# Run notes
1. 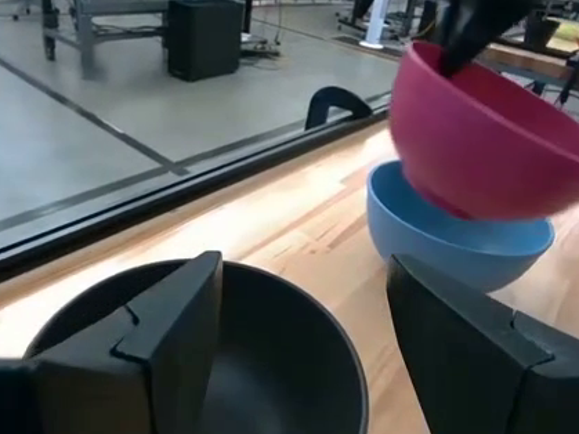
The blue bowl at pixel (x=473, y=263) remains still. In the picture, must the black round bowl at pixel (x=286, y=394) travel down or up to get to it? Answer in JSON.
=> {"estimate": "up"}
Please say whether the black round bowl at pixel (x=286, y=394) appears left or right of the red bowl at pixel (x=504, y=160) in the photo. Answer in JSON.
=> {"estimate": "left"}
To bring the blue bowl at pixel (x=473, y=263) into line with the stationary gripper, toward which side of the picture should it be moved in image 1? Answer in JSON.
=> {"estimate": "left"}
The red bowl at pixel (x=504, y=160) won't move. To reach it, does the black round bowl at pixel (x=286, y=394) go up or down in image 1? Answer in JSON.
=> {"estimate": "up"}
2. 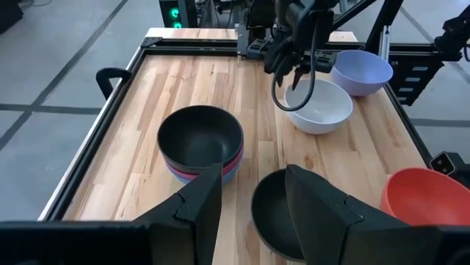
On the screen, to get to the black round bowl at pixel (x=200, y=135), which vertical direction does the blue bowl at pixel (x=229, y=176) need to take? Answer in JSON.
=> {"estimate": "up"}
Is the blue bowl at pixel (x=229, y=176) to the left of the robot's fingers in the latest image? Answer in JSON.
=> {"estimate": true}
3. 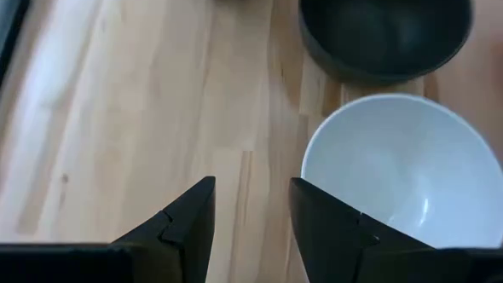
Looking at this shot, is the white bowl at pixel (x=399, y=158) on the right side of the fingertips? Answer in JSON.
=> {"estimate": true}
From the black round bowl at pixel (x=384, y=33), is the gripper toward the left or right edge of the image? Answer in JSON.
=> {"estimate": "left"}
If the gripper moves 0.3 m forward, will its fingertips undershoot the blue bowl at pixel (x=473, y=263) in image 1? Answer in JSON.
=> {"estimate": false}
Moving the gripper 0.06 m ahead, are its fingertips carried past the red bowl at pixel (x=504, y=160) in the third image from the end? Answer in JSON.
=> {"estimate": false}
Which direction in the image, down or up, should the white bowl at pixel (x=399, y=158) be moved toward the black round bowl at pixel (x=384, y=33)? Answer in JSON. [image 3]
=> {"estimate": "up"}
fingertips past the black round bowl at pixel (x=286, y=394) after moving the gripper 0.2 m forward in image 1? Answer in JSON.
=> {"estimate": true}
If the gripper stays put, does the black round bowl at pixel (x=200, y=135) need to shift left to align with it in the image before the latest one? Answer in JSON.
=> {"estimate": false}
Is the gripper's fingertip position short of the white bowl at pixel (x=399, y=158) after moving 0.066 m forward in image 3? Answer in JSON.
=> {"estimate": true}
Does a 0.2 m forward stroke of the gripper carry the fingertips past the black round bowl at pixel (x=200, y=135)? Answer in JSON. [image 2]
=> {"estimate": false}
